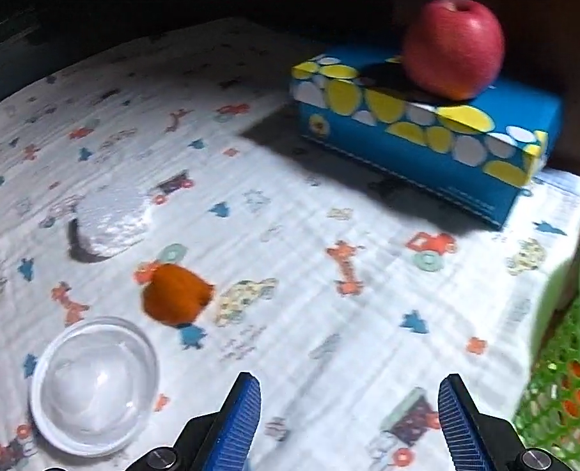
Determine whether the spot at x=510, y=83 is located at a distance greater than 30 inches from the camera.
No.
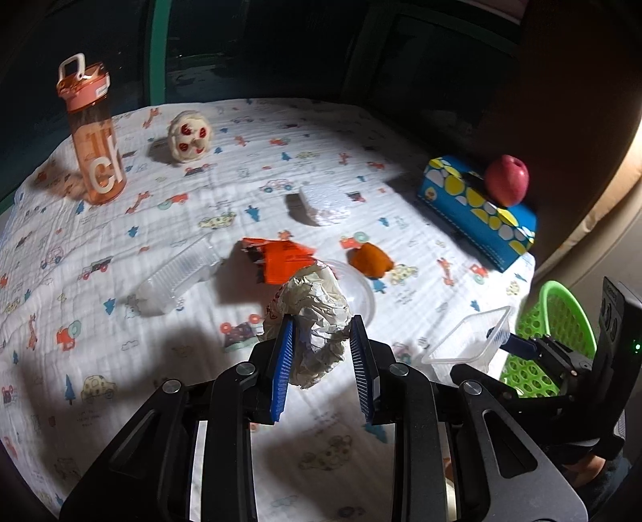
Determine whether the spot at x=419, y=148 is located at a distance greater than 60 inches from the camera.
No.
